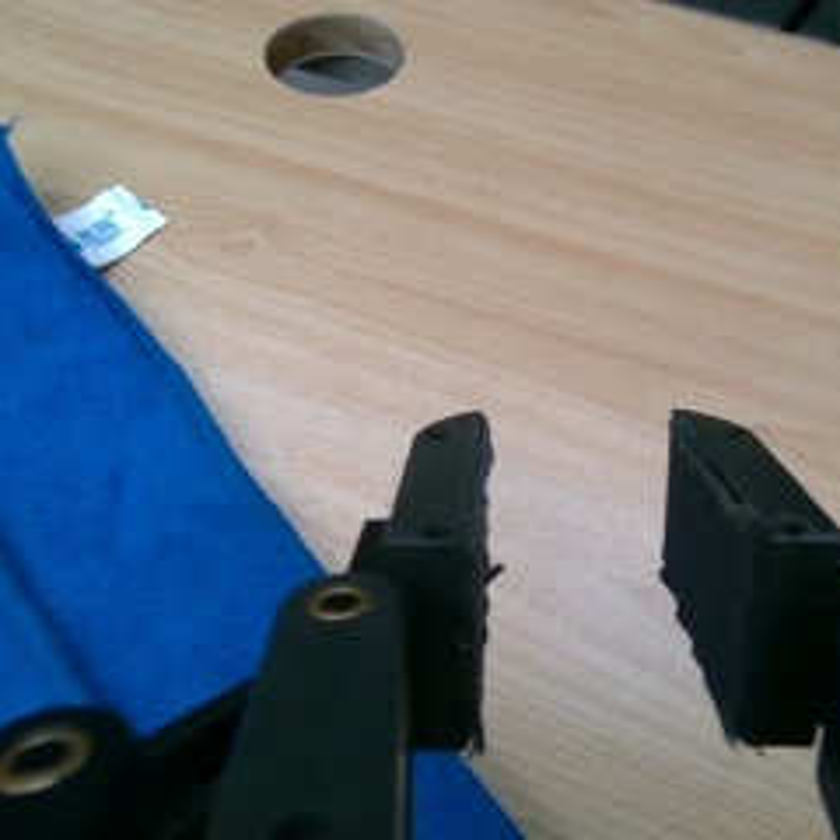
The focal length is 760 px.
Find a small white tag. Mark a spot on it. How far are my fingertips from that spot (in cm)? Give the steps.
Where the fingertips would meet: pixel (573, 464), depth ≈ 11.2 cm
Small white tag: pixel (110, 229), depth ≈ 22.3 cm
Ahead = object depth − fingertip depth = 22.3 − 11.2 = 11.1 cm
Right of the fingertips ≈ -12.8 cm
Down from the fingertips ≈ -6.3 cm
Straight-line distance = √(ahead² + right² + down²) = √(11.1² + (-12.8)² + (-6.3)²) = 18.1 cm
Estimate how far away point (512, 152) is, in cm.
25.5
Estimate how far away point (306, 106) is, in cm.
25.9
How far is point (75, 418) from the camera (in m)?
0.190
